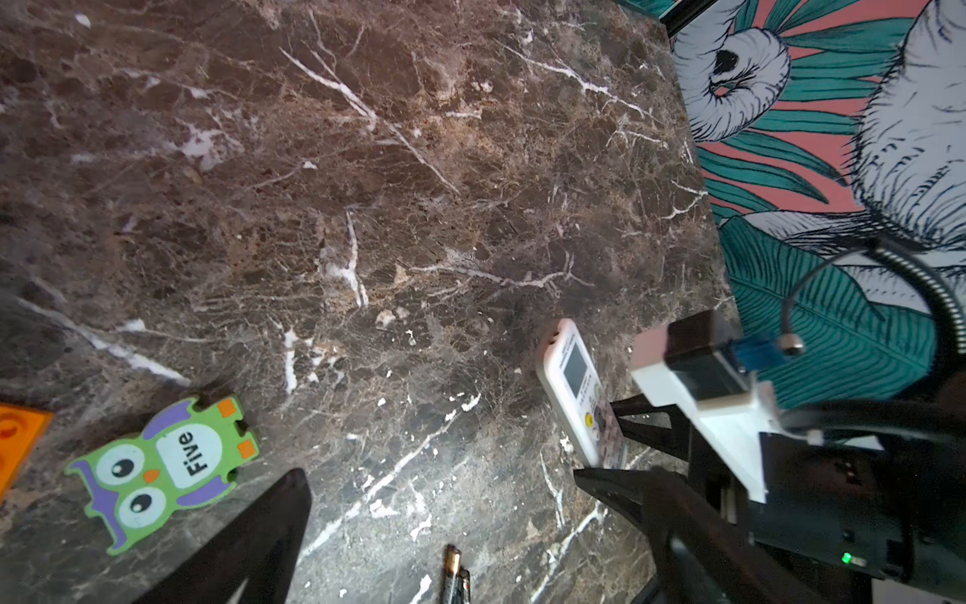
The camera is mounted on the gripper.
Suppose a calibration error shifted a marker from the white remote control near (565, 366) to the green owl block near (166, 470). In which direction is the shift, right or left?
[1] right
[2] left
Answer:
[2]
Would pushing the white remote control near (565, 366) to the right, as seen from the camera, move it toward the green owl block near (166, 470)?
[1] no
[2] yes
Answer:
[1]
